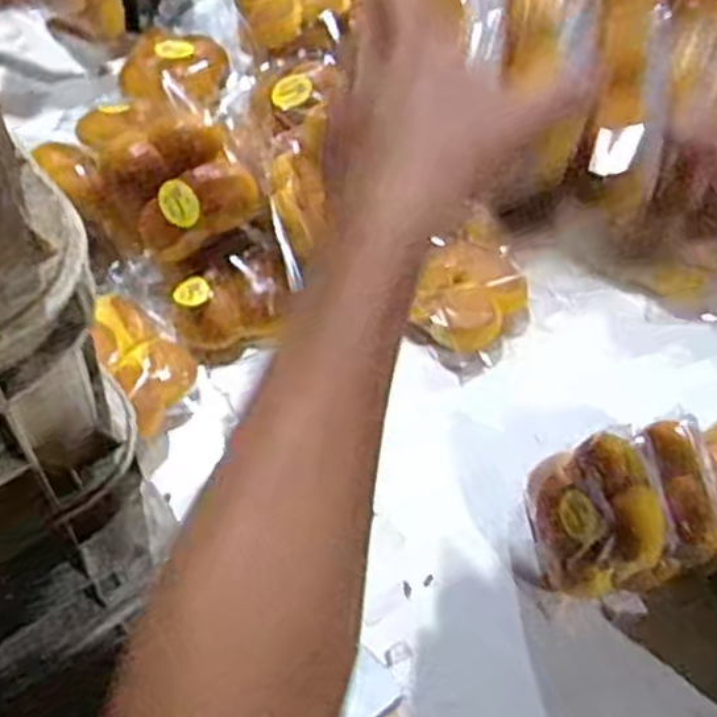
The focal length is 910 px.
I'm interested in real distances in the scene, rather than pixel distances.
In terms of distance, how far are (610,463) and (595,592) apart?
107 mm

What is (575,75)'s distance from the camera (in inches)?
16.13

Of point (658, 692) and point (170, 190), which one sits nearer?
point (658, 692)

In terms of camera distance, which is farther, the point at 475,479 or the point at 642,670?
the point at 475,479

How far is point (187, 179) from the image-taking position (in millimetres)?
777

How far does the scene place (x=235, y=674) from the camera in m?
0.271

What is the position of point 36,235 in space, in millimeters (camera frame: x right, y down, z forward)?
(-118, -45, 334)

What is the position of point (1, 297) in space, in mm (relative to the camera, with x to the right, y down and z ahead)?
(-126, -21, 320)

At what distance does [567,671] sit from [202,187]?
488 mm

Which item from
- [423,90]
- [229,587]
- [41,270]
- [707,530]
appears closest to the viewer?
[229,587]

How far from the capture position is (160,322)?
2.496ft

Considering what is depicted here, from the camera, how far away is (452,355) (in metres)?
0.777

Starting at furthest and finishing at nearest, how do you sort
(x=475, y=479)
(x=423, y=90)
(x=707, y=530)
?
(x=475, y=479), (x=707, y=530), (x=423, y=90)

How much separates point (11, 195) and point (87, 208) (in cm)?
48.0

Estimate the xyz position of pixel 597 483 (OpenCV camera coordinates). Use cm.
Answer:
(16.8, 8.8, 63.3)

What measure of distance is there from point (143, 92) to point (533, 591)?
0.631 m

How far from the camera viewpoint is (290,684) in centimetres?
28.6

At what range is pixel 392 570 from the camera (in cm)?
67.6

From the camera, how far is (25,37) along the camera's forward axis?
40.95 inches

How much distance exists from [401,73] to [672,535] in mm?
381

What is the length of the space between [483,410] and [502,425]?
0.025 meters

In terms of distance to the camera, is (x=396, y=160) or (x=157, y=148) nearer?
(x=396, y=160)

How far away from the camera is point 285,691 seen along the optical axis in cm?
28.3
